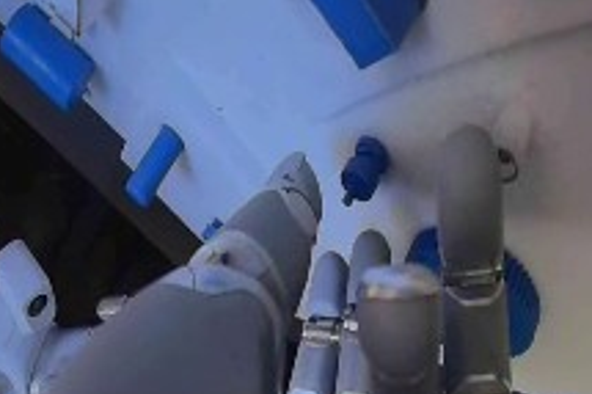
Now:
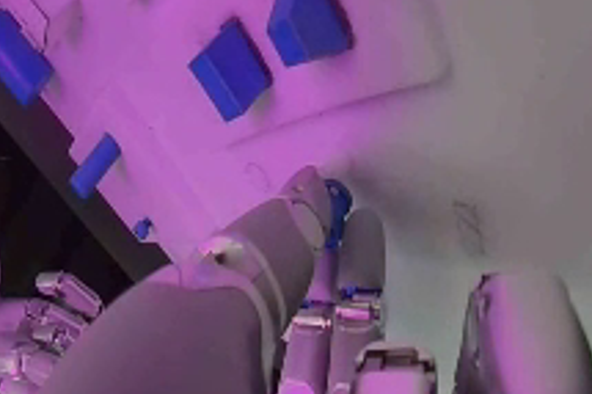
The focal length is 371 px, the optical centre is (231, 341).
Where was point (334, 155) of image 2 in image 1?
[509, 113]
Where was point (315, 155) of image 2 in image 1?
[478, 114]
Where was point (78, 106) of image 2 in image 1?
[126, 99]
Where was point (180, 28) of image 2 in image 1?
out of view
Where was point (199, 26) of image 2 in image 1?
out of view
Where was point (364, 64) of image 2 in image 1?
out of view
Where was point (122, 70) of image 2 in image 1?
[180, 38]
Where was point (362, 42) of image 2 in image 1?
out of view
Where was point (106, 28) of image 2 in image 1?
out of view
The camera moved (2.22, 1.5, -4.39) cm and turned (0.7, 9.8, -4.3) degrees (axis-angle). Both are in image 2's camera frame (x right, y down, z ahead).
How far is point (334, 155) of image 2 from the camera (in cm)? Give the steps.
Same point in image 1: (509, 113)
Lens distortion: too large to triangulate
Estimated depth ~ 12.8 cm
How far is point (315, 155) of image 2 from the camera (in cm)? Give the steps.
Same point in image 1: (478, 114)
Lens distortion: too large to triangulate
Estimated depth ~ 13.6 cm
